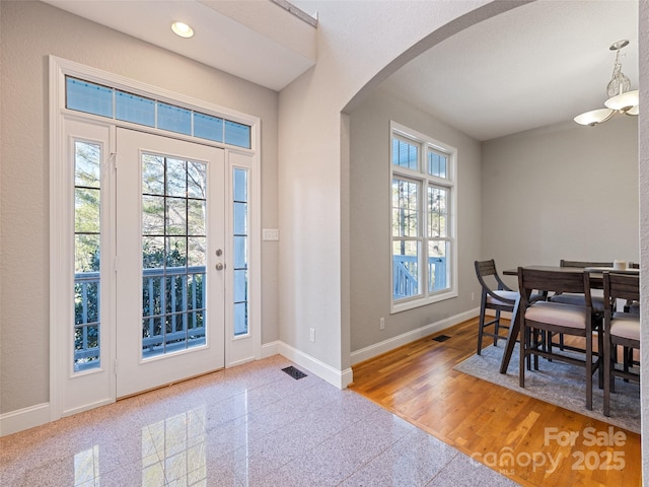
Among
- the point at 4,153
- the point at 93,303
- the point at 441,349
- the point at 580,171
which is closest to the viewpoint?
the point at 4,153

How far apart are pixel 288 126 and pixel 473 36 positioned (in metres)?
1.69

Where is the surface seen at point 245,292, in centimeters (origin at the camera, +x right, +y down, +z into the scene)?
(-75, 47, 284)

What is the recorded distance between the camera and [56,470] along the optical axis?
153 centimetres

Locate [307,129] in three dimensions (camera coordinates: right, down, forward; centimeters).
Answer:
(-15, -103, 268)

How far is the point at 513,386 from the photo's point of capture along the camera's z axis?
2.39 metres

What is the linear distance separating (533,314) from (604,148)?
9.49 feet

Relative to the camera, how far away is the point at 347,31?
7.72 feet

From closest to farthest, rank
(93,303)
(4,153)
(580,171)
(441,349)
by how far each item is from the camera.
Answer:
(4,153) → (93,303) → (441,349) → (580,171)

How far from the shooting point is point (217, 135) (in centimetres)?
266

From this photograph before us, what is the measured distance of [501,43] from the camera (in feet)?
7.87

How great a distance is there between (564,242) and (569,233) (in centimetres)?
13

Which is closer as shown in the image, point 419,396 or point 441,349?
point 419,396

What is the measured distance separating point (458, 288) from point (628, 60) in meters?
2.87

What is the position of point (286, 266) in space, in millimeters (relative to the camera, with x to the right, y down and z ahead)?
(-379, 228, 2957)

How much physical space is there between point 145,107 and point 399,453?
295 cm

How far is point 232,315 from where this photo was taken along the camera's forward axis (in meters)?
2.74

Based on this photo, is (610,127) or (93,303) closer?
(93,303)

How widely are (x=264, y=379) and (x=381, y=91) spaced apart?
9.98 ft

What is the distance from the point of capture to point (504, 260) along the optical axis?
4.53 m

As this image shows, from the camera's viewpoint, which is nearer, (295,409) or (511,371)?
(295,409)

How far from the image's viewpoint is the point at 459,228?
4.29m

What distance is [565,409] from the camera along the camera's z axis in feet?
6.75
